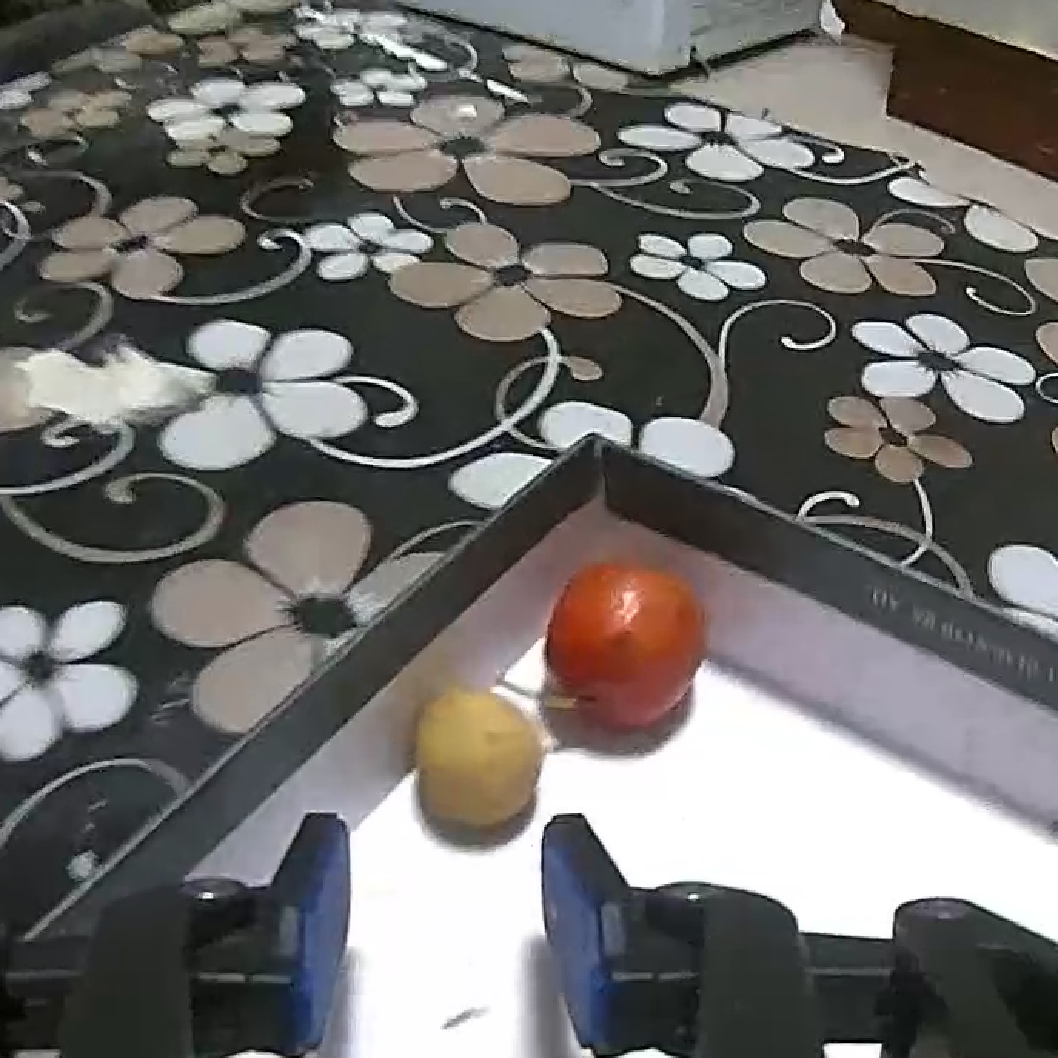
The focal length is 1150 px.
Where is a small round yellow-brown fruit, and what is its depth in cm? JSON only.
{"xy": [478, 752], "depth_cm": 19.6}
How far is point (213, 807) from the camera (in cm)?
16.9
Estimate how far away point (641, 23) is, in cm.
163.8
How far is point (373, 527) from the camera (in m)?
0.272
